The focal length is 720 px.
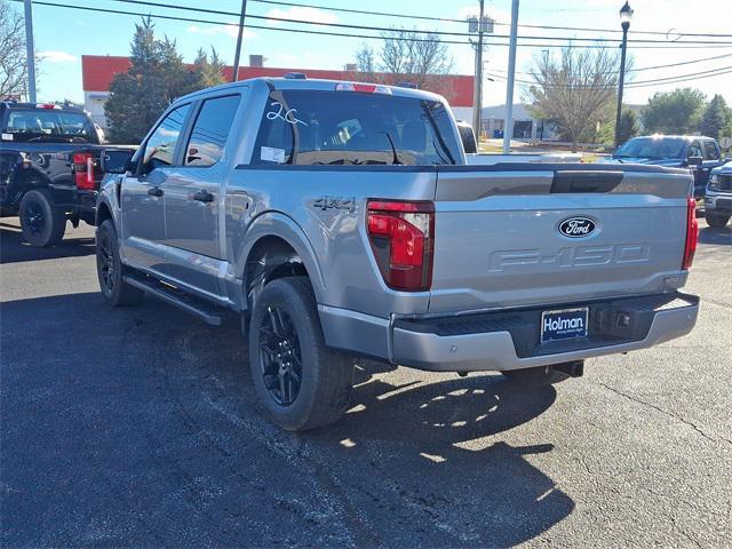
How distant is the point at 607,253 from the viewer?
12.9 ft

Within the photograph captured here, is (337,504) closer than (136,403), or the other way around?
(337,504)

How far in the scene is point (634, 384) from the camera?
5289 millimetres

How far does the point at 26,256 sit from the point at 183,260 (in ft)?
19.7

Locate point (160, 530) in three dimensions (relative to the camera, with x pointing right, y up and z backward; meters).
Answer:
(-0.93, -1.15, -3.24)

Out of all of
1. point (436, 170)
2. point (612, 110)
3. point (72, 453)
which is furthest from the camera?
point (612, 110)

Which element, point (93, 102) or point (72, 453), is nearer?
point (72, 453)

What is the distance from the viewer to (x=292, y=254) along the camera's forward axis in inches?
171

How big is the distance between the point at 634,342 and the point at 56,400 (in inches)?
145

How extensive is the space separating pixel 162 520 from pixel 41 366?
273cm

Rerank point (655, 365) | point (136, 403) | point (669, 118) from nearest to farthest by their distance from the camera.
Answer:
1. point (136, 403)
2. point (655, 365)
3. point (669, 118)

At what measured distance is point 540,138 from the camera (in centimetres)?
7475

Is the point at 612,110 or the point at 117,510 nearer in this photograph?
the point at 117,510

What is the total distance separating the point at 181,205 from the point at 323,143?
1.32 meters

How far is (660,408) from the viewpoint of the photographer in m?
4.81

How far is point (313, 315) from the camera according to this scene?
4035mm

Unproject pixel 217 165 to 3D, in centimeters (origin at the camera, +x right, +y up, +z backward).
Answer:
(-105, 77, -509)

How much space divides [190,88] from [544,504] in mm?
42652

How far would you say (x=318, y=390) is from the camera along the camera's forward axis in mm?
3975

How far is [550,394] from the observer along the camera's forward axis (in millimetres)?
5074

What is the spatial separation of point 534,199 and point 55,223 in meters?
9.14

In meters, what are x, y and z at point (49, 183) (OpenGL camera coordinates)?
(-4.83, 1.39, -10.98)

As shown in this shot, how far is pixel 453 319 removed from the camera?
11.8 feet
